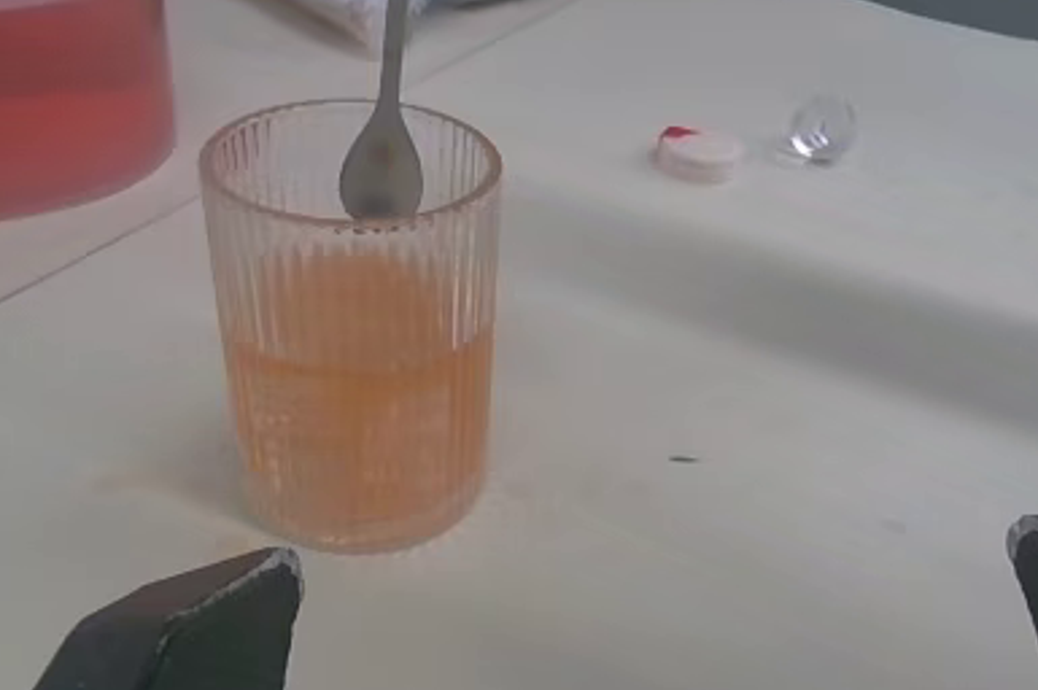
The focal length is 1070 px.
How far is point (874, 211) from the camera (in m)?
0.447
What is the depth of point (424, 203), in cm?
26.2
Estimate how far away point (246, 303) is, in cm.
23.3
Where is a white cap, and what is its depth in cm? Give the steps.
Pixel: (688, 154)
Opposite edges: (657, 149), (739, 162)
Size in pixels = sqrt((739 - 657)**2 + (162 - 149)**2) = 83 px
Physical size ~ 3.6 cm
Depth = focal length * physical size / size in pixels = 1070 * 3.6 / 83 = 46.4 cm
